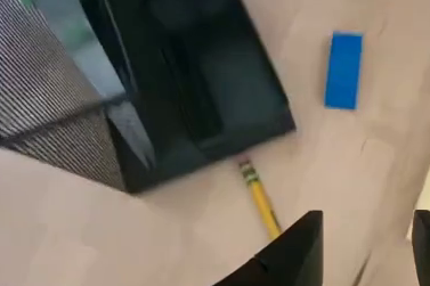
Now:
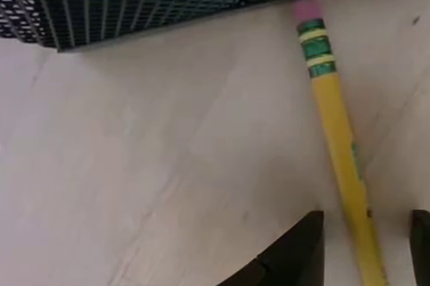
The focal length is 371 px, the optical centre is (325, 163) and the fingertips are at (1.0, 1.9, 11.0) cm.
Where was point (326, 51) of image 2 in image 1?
[254, 173]
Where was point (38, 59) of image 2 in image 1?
[120, 201]
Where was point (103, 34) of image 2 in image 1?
[150, 182]
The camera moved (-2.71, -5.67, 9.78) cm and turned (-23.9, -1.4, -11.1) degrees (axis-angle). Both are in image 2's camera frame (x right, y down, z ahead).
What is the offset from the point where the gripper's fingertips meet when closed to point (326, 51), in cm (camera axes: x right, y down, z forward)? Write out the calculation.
In image 1: (254, 173)
Lens distortion: small
With the camera's turn undone = (254, 173) rotated by (23.9, 1.4, 11.1) degrees = (273, -3)
Parallax in y = -3 - 51 = -54 px
Pixels from centre = -3 - 163 = -166 px
Depth = (focal length · move down - pixels from centre · move ahead) / parallax = (371 · (-5.67) - (-166) · 9.78) / (-54) = (-2103.57 - (-1623.48)) / (-54) = -480.09 / (-54) = 8.9 cm
Right of the camera = (x - centre x) · depth / focal length = (326 - 325) · 8.9 / 371 = 0.0 cm
Down from the camera = (y - centre y) · depth / focal length = (51 - 163) · 8.9 / 371 = -2.7 cm
Offset = (right, down, depth) - fingertips = (0.0, -2.7, 8.9) - (1.0, 1.9, 11.0) = (-1.0, -4.6, -2.1) cm
If I closed now, would that point be between the fingertips? no
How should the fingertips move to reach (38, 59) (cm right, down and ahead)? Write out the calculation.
In image 1: (120, 201)
Lens distortion: small
With the camera's turn undone = (120, 201) rotated by (23.9, 1.4, 11.1) degrees = (130, 1)
Parallax in x = 130 - 38 = 92 px
Pixels from centre = 130 - 325 = -195 px
Depth = (focal length · move right - pixels from centre · move ahead) / parallax = (371 · (-2.71) - (-195) · 9.78) / 92 = (-1005.41 - (-1907.1)) / 92 = 901.69 / 92 = 9.8 cm
Right of the camera = (x - centre x) · depth / focal length = (38 - 325) · 9.8 / 371 = -7.6 cm
Down from the camera = (y - centre y) · depth / focal length = (59 - 163) · 9.8 / 371 = -2.7 cm
Offset = (right, down, depth) - fingertips = (-7.6, -2.7, 9.8) - (1.0, 1.9, 11.0) = (-8.6, -4.6, -1.2) cm
If I closed now, would that point be between the fingertips? no
